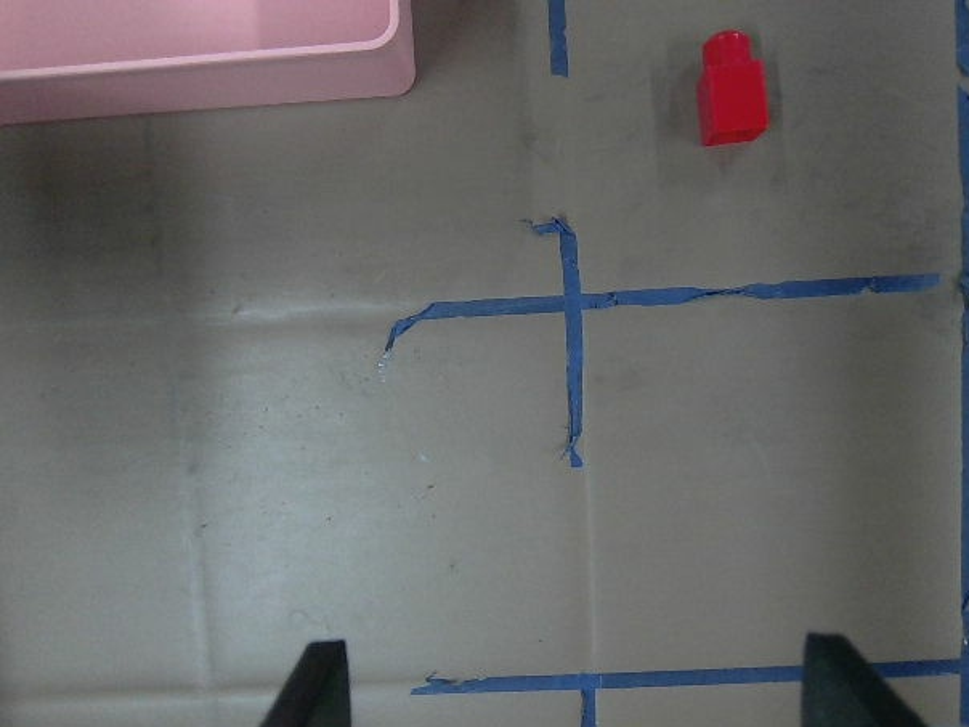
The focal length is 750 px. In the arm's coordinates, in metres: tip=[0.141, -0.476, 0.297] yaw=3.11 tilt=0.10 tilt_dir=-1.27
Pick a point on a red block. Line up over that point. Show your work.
Red block: at (732, 84)
Where the gripper would land: (554, 469)
Offset right in the image ≈ 0.101 m
Offset up in the image ≈ 0.218 m
Image right, in the arm's axes = (cos(yaw), sin(yaw)) = (cos(3.11), sin(3.11)) = (-1.000, 0.032)
Image up, in the arm's axes = (-sin(yaw), cos(yaw)) = (-0.032, -1.000)
Move = offset right × image right + offset up × image up = 0.101 × (-1.000, 0.032) + 0.218 × (-0.032, -1.000) = (-0.108, -0.215) m
Target = tip + move = (0.141, -0.476) + (-0.108, -0.215) = (0.033, -0.691) m
Length of the move = √((-0.108)² + (-0.215)²) = 0.241 m
Lined up already (within 0.02 m)? 0.241 ≥ 0.02, so no
